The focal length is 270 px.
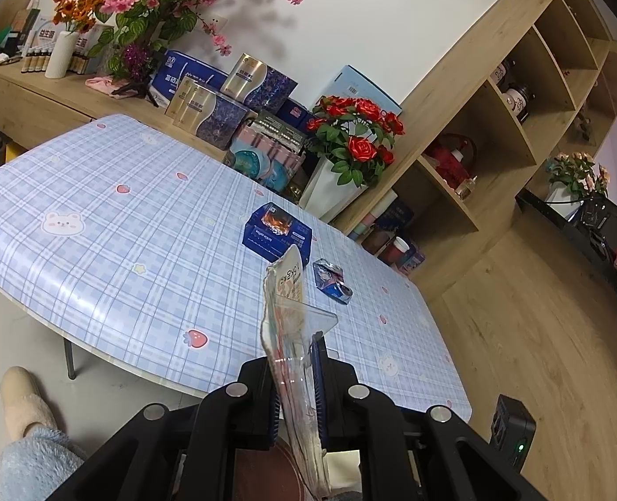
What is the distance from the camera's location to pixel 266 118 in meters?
0.81

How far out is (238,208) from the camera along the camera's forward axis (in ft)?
1.86

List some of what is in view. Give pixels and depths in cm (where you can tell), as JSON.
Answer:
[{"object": "maroon bin", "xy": [263, 487]}, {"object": "table", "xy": [122, 241], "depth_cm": 30.6}, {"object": "clear pouch", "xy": [288, 329]}, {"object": "blue box", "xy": [277, 235]}, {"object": "crushed wrapper", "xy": [333, 281], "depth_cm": 53.9}]

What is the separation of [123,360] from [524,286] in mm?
1084

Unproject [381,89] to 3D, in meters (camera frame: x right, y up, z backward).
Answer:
(0.273, 0.596, -0.850)

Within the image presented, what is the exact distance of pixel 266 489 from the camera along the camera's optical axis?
1.250 ft

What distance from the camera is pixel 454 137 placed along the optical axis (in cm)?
93.7

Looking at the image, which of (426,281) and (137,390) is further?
(426,281)

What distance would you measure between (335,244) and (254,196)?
26.0 cm

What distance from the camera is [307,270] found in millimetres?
559

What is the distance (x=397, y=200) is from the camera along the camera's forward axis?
3.628 feet

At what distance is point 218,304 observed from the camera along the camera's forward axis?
1.131 feet

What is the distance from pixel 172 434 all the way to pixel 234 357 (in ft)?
0.85

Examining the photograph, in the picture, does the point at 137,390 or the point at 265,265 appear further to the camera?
the point at 137,390

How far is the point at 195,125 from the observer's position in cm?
77.6

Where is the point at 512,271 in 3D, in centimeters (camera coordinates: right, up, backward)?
(75.6, -6.2, -79.2)

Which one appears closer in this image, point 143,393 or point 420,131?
point 143,393

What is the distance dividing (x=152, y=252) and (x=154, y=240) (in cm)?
2.7
